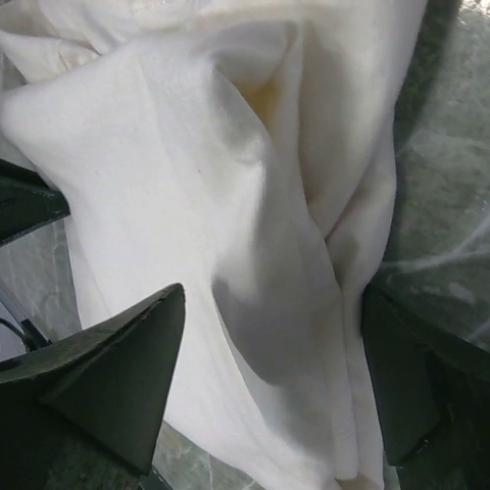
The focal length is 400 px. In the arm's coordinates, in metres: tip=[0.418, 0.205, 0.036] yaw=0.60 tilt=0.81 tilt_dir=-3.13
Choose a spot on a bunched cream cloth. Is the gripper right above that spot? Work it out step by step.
Bunched cream cloth: at (248, 234)
Going straight down, the gripper lands at: (271, 292)
Error right in the image ≈ 0.013 m, ignoring height (the point only appears left of the landing spot because of the viewpoint)
Error up in the image ≈ 0.036 m
Image right, in the arm's axes = (cos(yaw), sin(yaw)) = (cos(0.60), sin(0.60)) = (0.825, 0.565)
Image up, in the arm's axes = (-sin(yaw), cos(yaw)) = (-0.565, 0.825)
Move = error right * image right + error up * image up = 0.013 * (0.825, 0.565) + 0.036 * (-0.565, 0.825) = (-0.010, 0.037) m
New position = tip + move = (0.418, 0.205) + (-0.010, 0.037) = (0.408, 0.242) m
Length of the move = sqrt((-0.010)^2 + 0.037^2) = 0.038 m
Lined up (within 0.02 m)? 0.038 >= 0.02, so no
